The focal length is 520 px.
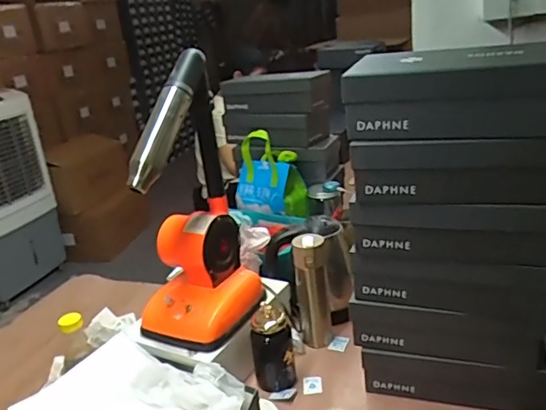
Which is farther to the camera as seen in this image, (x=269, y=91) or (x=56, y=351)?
(x=269, y=91)

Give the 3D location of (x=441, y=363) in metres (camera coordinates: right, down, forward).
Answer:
(0.283, 0.268, 0.875)

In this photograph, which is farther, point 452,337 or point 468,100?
point 452,337

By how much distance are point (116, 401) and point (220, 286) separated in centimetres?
26.5

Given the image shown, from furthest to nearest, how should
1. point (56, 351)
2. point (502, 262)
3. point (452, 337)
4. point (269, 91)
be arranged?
1. point (269, 91)
2. point (56, 351)
3. point (452, 337)
4. point (502, 262)

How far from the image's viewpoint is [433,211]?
30.09 inches

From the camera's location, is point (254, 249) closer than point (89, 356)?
No

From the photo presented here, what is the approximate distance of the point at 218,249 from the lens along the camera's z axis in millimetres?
990

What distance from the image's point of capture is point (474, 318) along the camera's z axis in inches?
32.36

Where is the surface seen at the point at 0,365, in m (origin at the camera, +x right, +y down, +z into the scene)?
(-0.648, 0.382, 1.237)

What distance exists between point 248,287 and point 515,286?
494 millimetres

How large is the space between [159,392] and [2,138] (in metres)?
2.173

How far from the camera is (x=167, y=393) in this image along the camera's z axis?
0.879 metres

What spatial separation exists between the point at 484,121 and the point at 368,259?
0.280 meters

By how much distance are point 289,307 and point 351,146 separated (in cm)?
50.3

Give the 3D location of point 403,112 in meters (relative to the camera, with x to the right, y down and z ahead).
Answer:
(0.182, -0.128, 0.720)

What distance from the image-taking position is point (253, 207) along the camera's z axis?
1466 millimetres

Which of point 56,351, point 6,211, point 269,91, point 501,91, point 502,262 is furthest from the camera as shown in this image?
point 6,211

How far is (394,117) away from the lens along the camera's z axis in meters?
0.728

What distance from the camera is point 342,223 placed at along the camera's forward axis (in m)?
1.156

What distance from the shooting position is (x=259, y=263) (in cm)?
117.4

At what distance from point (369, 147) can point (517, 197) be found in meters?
0.217

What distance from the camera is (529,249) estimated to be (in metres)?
0.742
